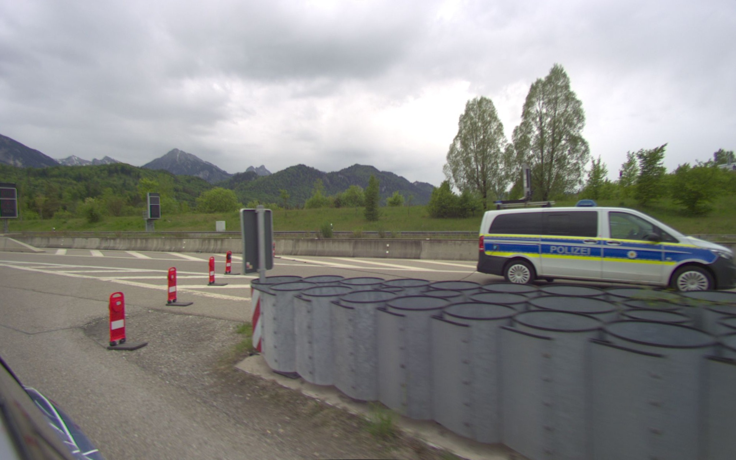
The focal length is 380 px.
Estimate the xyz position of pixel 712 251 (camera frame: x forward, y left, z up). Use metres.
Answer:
(7.36, -6.74, -0.43)

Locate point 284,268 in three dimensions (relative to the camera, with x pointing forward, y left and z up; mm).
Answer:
(14024, 2867, -1432)

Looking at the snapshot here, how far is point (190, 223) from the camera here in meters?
57.3

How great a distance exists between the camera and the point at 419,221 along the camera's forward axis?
43.7 m

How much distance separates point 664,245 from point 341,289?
6850 millimetres

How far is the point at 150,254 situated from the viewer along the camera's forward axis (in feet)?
76.1

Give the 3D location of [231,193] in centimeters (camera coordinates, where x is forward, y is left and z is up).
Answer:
(7260, 2479, 644)

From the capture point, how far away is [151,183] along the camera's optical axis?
61644 millimetres

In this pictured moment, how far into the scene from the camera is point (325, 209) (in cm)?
6140

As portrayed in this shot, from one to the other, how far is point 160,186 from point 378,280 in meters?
74.0

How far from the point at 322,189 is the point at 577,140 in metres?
42.2

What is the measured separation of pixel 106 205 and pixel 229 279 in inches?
3250

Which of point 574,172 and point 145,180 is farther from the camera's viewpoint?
point 145,180

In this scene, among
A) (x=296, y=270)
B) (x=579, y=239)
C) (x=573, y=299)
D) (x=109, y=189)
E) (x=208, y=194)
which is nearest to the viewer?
(x=573, y=299)

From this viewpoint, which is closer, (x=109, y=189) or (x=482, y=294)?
(x=482, y=294)

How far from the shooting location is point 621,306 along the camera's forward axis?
7098 mm

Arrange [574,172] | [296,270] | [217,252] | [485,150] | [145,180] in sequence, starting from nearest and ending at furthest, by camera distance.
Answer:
1. [296,270]
2. [217,252]
3. [574,172]
4. [485,150]
5. [145,180]

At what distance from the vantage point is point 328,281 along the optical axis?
34.1 feet

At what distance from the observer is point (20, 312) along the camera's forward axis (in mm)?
7090

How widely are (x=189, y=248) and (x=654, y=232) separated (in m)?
23.3

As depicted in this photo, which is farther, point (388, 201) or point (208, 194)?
point (208, 194)

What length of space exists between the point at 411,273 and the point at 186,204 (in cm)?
6393

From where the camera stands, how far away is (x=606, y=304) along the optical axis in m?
7.49
